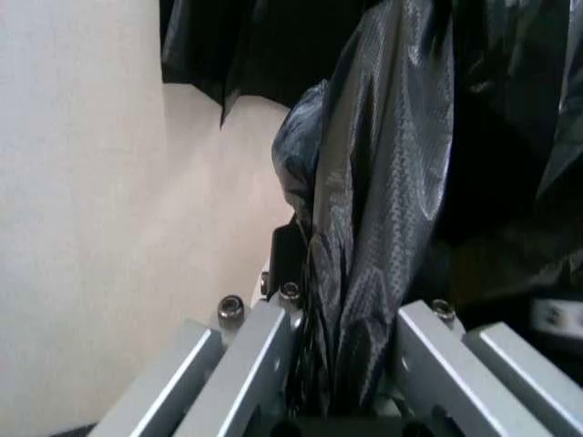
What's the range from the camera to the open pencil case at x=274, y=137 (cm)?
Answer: I can't answer that: there isn't an open pencil case in the photo.
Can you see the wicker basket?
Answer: no
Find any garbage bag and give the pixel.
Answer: x=374, y=208
